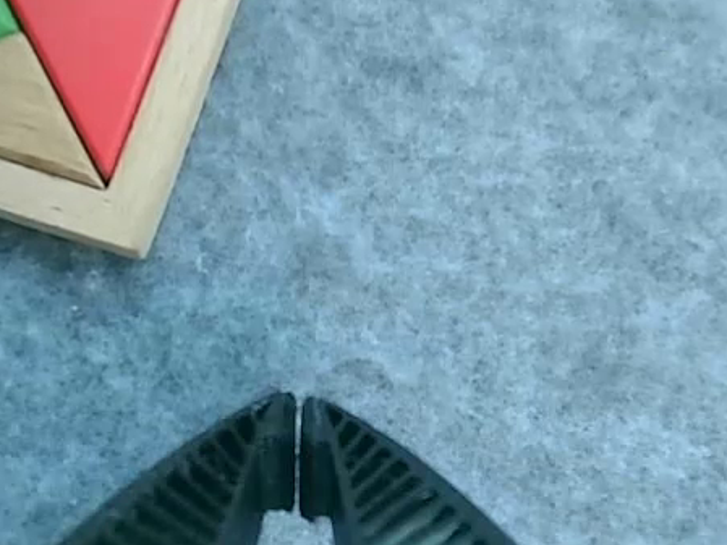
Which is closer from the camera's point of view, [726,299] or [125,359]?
[125,359]

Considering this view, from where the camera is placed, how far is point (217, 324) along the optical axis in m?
0.140

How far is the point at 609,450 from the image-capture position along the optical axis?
150mm

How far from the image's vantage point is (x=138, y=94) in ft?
0.450

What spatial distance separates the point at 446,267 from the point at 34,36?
91mm

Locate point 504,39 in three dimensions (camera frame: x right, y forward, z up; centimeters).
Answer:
(3.1, 16.5, 5.2)

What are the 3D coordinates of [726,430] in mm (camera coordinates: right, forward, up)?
(75, 154, -33)

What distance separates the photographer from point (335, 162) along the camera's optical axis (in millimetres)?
152

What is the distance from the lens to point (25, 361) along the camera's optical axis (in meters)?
0.133

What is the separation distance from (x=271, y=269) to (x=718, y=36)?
11.9 cm

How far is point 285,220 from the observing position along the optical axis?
0.147 metres

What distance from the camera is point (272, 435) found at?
0.111 meters

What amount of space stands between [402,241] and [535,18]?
62 millimetres

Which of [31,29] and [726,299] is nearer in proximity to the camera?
[31,29]

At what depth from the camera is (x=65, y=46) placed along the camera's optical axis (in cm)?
13.6

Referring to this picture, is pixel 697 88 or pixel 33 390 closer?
pixel 33 390

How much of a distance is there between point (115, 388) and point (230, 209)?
4.1cm

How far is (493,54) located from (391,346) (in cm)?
7.0

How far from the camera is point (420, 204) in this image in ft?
0.502

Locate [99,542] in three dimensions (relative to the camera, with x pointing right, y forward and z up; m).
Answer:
(-0.032, 0.089, -0.033)

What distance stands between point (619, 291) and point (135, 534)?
0.360ft
